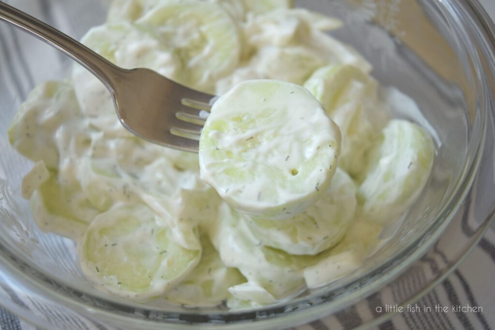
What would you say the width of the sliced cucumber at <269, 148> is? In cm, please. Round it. about 4 centimetres
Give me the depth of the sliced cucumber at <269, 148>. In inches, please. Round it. about 9 inches
